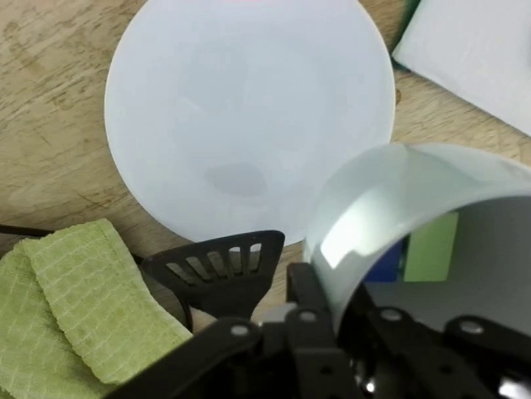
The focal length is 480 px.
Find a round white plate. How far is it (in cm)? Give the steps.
Position in the image: (245, 86)
Opposite edges: (104, 122), (393, 122)
Size in the image = 393 - 104 = 289 px
True size: about 17.1 cm
Distance from the camera = focal length * true size / size in the image = 480 * 17.1 / 289 = 28.4 cm
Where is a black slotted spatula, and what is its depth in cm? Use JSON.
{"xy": [223, 284], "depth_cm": 33.4}
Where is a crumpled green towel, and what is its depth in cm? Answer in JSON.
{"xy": [0, 351], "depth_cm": 29.3}
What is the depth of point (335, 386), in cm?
9.3
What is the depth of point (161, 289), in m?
0.35
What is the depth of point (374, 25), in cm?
26.4
